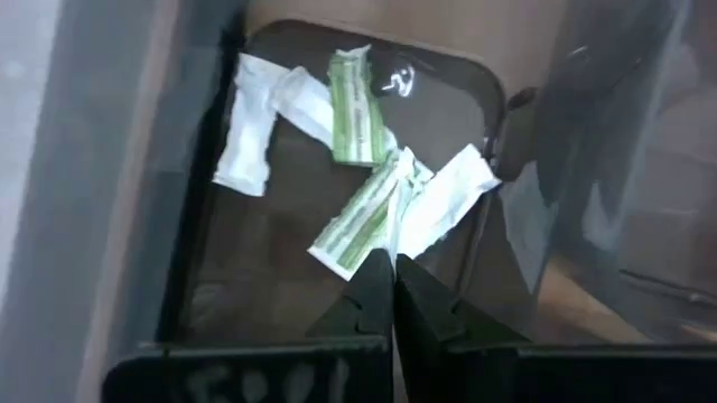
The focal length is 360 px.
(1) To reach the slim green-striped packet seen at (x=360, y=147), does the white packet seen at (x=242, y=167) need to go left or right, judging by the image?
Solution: Right
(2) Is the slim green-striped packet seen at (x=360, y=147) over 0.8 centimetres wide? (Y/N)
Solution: Y
